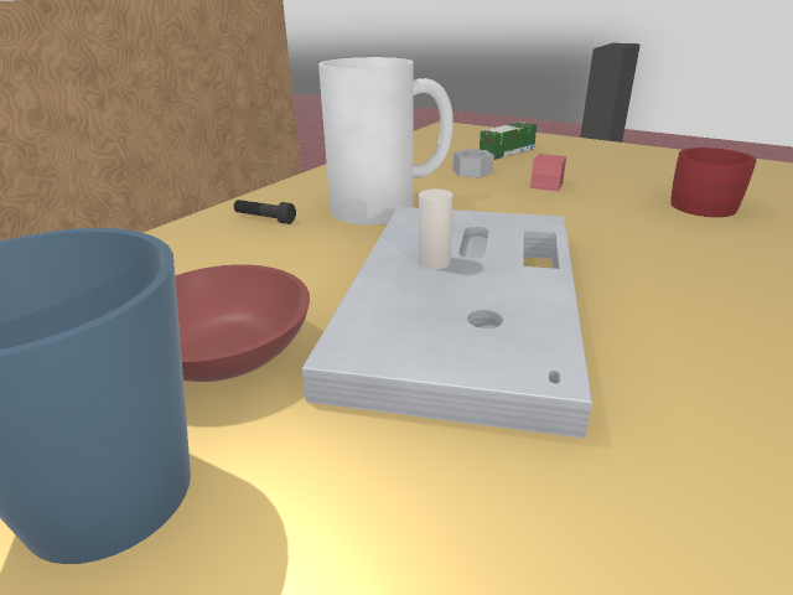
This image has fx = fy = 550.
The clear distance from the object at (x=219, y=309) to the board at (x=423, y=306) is 10mm.
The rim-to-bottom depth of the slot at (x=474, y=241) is 6mm.
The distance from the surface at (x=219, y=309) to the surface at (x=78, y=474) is 142mm.
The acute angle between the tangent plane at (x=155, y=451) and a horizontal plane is 82 deg.
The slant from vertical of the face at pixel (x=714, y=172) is 0 deg.
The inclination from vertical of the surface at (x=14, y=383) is 8 deg.
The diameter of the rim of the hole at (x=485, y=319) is 16mm.
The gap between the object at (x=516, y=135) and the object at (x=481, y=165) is 28mm.
